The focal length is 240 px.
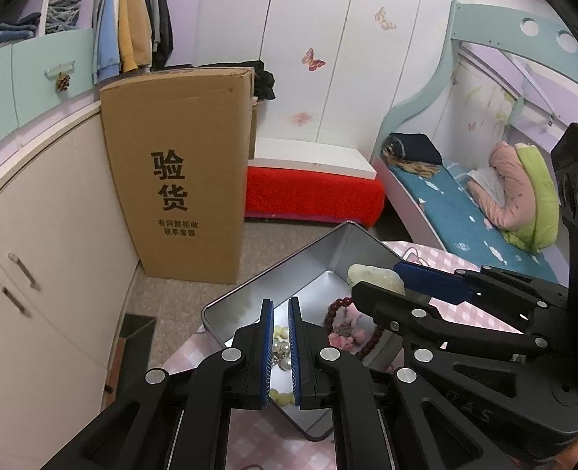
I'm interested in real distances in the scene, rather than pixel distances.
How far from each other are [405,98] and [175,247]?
1493 mm

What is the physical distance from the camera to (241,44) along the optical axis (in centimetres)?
95.2

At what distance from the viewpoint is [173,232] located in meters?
0.830

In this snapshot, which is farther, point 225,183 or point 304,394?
point 225,183

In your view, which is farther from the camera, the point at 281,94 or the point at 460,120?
the point at 460,120

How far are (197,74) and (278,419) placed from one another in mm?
683

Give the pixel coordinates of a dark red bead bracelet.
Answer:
(346, 303)

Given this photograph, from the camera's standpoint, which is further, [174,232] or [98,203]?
[174,232]

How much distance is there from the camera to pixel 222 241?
2.902ft

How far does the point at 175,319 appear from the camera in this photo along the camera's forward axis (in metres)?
0.873

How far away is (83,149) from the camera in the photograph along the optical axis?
18.30 inches

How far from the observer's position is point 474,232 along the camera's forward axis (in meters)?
0.942

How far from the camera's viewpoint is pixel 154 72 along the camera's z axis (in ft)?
2.185

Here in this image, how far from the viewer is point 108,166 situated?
0.617 metres

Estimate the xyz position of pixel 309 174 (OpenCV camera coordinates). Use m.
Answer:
(0.101, -0.292, 1.152)

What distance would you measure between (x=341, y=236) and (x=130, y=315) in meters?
0.995

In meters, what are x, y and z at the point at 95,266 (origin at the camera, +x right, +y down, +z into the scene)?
(-0.616, 0.092, 0.595)

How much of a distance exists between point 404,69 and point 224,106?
46.54 inches
